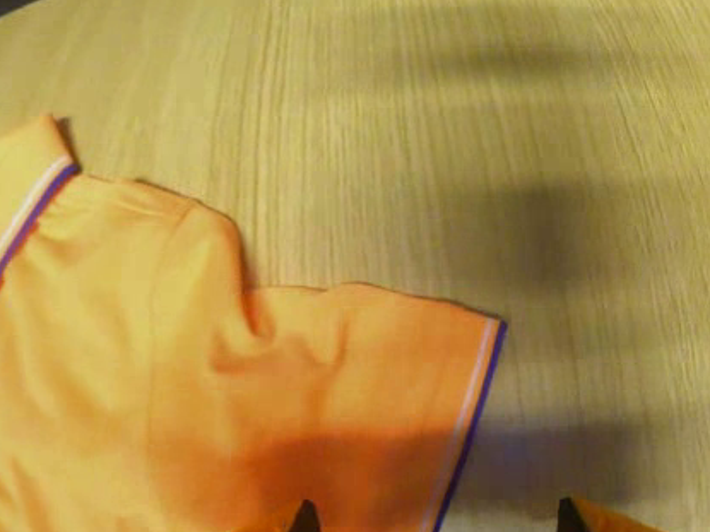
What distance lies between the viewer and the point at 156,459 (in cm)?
17.3

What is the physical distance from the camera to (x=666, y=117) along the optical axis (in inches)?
7.49

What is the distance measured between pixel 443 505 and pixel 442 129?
152 mm

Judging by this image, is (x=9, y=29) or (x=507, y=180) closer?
(x=507, y=180)

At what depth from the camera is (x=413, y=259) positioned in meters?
0.186

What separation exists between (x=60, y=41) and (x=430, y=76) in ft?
0.764

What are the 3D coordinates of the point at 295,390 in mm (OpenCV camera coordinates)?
(-20, 46, 175)

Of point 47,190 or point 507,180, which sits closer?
point 507,180

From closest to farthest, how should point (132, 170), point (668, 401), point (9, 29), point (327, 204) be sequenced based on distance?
point (668, 401) → point (327, 204) → point (132, 170) → point (9, 29)

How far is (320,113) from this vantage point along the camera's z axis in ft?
0.713

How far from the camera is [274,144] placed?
8.49 inches

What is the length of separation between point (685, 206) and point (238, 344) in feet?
0.555

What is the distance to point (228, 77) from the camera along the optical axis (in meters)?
0.237

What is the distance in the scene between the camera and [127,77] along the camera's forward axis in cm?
25.1

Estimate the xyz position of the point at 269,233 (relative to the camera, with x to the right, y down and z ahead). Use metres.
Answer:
(-0.032, -0.013, 0.201)

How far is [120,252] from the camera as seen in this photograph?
0.656ft

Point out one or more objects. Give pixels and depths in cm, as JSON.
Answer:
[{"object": "wooden table", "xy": [697, 301], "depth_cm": 16.1}, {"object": "orange polo shirt", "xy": [79, 402], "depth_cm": 18.3}]

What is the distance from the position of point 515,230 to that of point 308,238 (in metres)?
0.073
